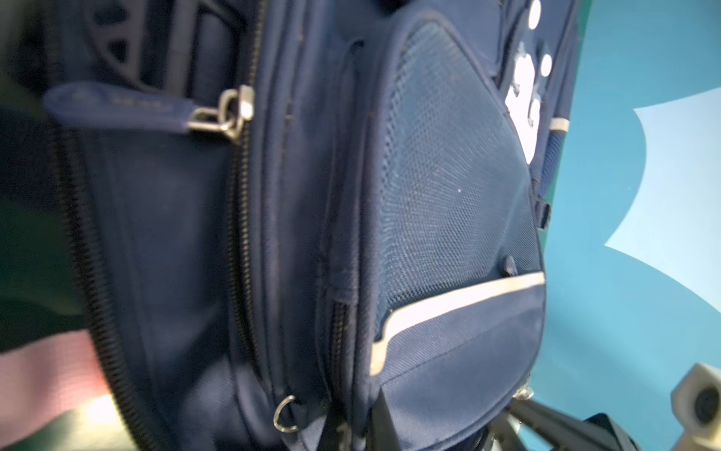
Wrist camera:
Q1. If a function returns true when its first argument is nearer the camera, does `check(the grey reflective strip at x=444, y=299, the zip slider at x=81, y=104)` return true?
A1. No.

Q2. For an observer opposite the camera and looking at it, does the zip slider at x=81, y=104 appear to the left of the grey reflective strip at x=444, y=299?
A2. No.

Q3. The grey reflective strip at x=444, y=299 is not as close as the zip slider at x=81, y=104 to which side edge of the photo, right or left?
A3. Left.

